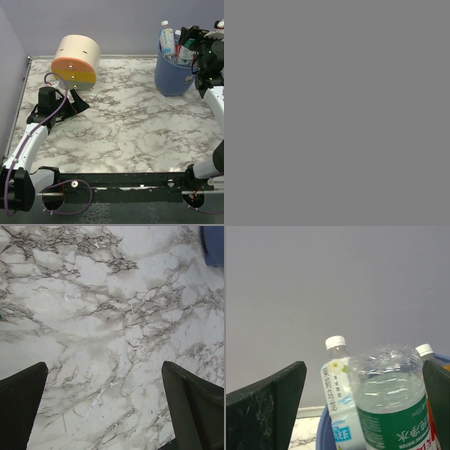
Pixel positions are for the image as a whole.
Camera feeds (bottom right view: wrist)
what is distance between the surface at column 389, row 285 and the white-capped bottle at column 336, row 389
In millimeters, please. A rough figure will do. 235 millimeters
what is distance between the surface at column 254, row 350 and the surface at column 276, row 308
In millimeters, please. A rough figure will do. 156 millimeters
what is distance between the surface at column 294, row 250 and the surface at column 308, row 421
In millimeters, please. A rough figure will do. 487 millimeters
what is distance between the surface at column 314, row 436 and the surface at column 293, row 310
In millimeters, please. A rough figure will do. 364 millimeters
